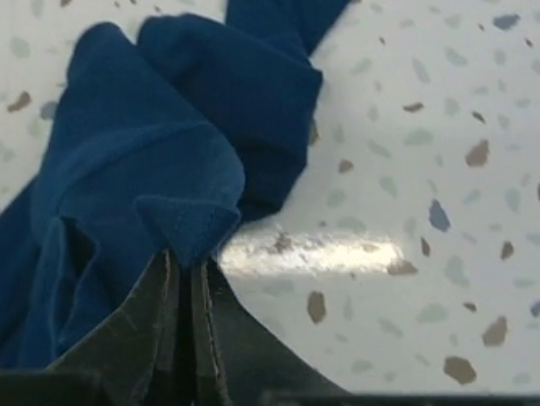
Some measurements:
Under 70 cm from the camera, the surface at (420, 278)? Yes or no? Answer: yes
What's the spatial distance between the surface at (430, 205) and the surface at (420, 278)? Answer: 50 mm
